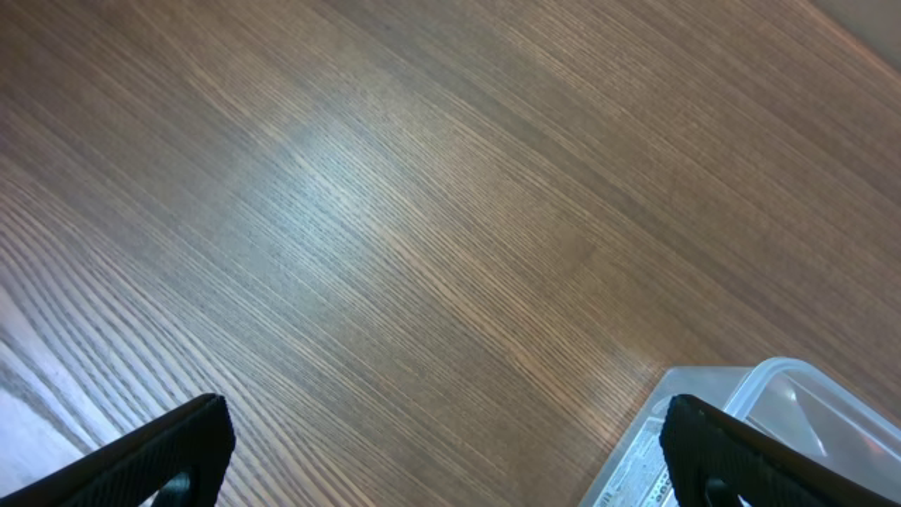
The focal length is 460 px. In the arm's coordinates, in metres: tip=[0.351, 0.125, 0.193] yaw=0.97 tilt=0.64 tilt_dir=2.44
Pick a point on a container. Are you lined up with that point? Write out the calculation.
Container: pixel (789, 402)
Spot straight below the gripper: (426, 364)
Error right in the picture ≈ 0.252 m
Error up in the picture ≈ -0.026 m
Picture right, in the arm's axes = (cos(yaw), sin(yaw)) = (cos(0.97), sin(0.97)) = (0.565, 0.825)
Picture up, in the arm's axes = (-sin(yaw), cos(yaw)) = (-0.825, 0.565)
Move = error right × picture right + error up × picture up = 0.252 × (0.565, 0.825) + (-0.026) × (-0.825, 0.565) = (0.164, 0.193) m
New position = tip + move = (0.351, 0.125) + (0.164, 0.193) = (0.515, 0.318) m
Distance to move = √(0.164² + 0.193²) = 0.253 m
Lined up (within 0.02 m)? 0.253 ≥ 0.02, so no
